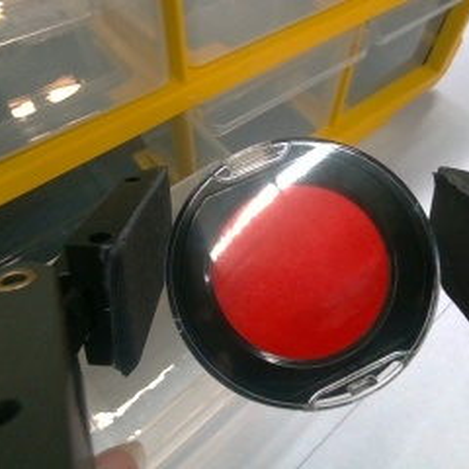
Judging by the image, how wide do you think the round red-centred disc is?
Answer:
Approx. 0.036 metres.
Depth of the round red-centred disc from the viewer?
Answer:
Approx. 0.089 metres.
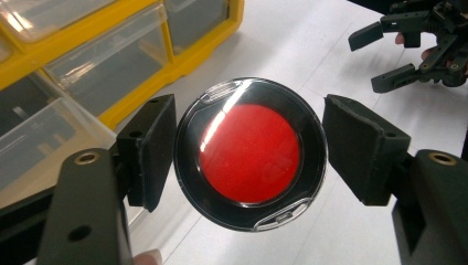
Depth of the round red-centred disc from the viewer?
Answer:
Approx. 0.089 metres.
